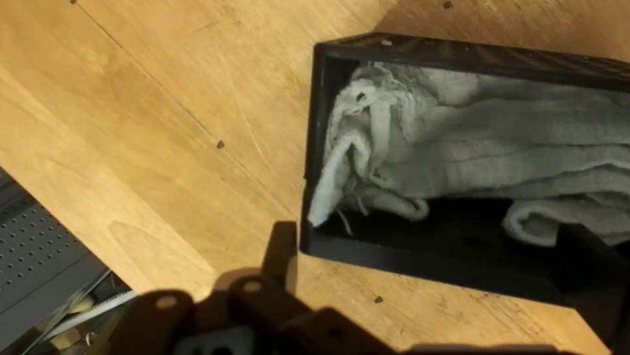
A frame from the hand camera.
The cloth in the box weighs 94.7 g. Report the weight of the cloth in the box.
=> The cloth in the box weighs 94.7 g.
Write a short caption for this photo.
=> A robot gripper's view of an open container holding folded fabric on a wooden surface.
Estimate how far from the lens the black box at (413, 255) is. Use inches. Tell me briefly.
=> Looks like 6.8 in.
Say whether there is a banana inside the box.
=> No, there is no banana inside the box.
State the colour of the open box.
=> The open box is black.
